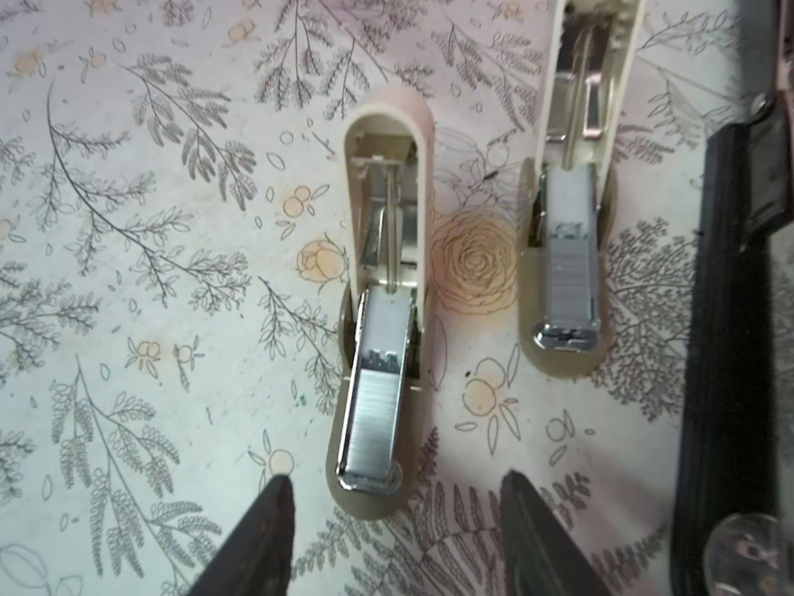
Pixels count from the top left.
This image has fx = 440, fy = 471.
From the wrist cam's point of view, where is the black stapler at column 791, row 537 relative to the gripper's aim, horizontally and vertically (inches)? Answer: right 3.5 / down 0.4
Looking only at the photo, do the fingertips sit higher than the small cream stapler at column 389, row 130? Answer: no
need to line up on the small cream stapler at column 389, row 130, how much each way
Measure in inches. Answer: left 0.0 / up 2.5
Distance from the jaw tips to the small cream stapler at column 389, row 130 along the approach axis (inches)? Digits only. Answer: 1.6
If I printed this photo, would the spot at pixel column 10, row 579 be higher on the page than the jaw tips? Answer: no
